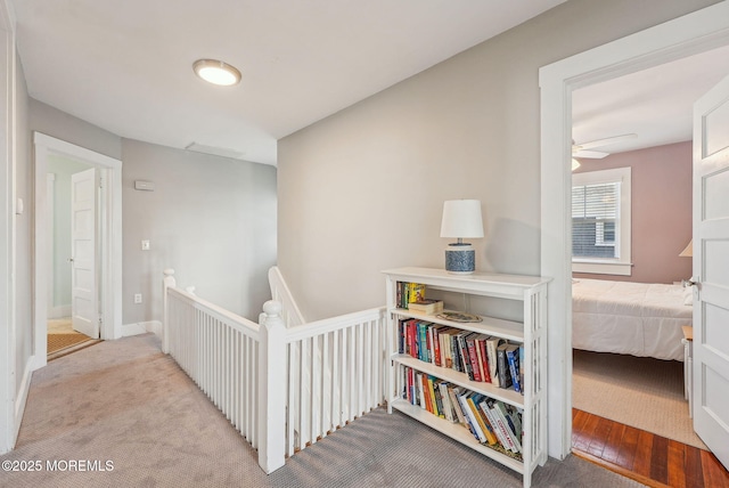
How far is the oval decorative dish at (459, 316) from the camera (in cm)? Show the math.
Edges: (436, 314), (482, 319)
Physical span ≈ 26.2 cm
Span in the image = sqrt((482 - 436)^2 + (319 - 314)^2) = 46 px
Focal length ≈ 320 px
Depth = focal length * physical span / span in the image = 320 * 26.2 / 46 = 182.3 cm
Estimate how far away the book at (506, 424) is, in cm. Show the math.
Edges: (494, 403), (521, 450)
Physical span ≈ 26.3 cm
Span in the image = sqrt((521 - 494)^2 + (450 - 403)^2) = 54 px
Depth = focal length * physical span / span in the image = 320 * 26.3 / 54 = 155.9 cm
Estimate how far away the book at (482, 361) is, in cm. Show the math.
Edges: (481, 334), (484, 381)
Physical span ≈ 24.3 cm
Span in the image = sqrt((484 - 481)^2 + (381 - 334)^2) = 47 px
Depth = focal length * physical span / span in the image = 320 * 24.3 / 47 = 165.4 cm
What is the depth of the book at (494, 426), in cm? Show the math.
Edges: (490, 398), (503, 449)
Physical span ≈ 26.1 cm
Span in the image = sqrt((503 - 490)^2 + (449 - 398)^2) = 53 px
Depth = focal length * physical span / span in the image = 320 * 26.1 / 53 = 157.6 cm
